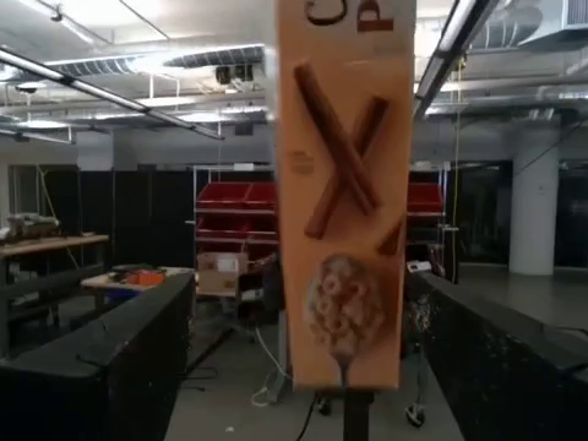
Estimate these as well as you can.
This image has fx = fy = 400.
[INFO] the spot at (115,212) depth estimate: 15.1 feet
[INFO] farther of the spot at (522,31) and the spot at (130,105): the spot at (130,105)
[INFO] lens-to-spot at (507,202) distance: 18.1 feet
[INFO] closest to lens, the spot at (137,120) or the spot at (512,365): the spot at (512,365)
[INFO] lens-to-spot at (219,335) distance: 12.8 feet
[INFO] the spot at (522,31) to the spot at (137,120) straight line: 14.0 feet
